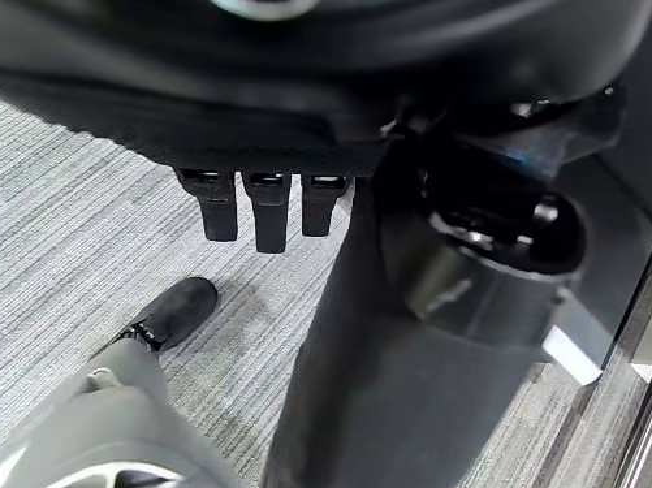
Compare the depth of the spot at pixel 34,147 and the spot at pixel 280,132. Which is farther?

spot at pixel 34,147

What's the range from the camera to the spot at pixel 16,128? [cm] Leave out the unit.

59.1

Is it the case that the spot at pixel 444,417 lies farther from the camera than the spot at pixel 138,280? (Y/N)

N

The spot at pixel 280,132 and the spot at pixel 138,280: distance? [cm] Leave out the unit.

59.8

